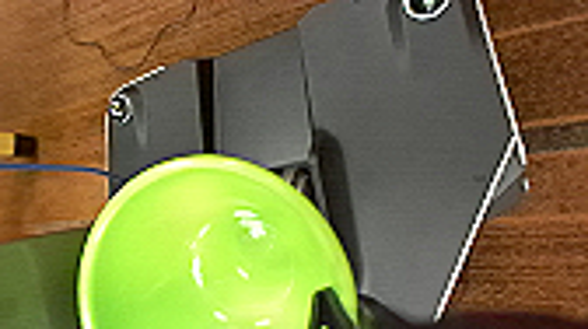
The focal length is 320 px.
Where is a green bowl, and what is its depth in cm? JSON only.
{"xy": [218, 250], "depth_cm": 15.5}
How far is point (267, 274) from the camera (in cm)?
15.4
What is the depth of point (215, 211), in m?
0.145
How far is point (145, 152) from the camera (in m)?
0.564
